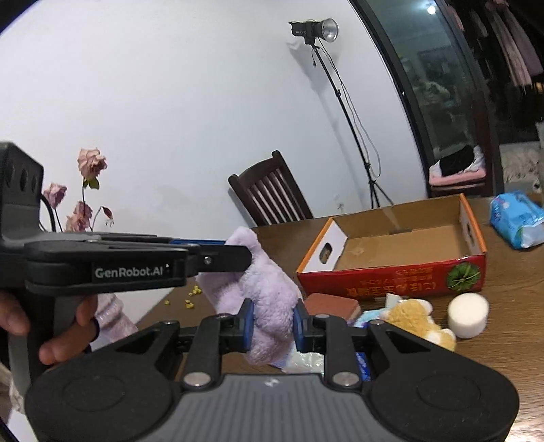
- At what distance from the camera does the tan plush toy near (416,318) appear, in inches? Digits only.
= 9.6
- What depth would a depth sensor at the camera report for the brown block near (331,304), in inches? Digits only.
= 15.6
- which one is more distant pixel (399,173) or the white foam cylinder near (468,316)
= pixel (399,173)
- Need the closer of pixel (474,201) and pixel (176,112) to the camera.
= pixel (474,201)
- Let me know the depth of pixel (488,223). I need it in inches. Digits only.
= 15.4
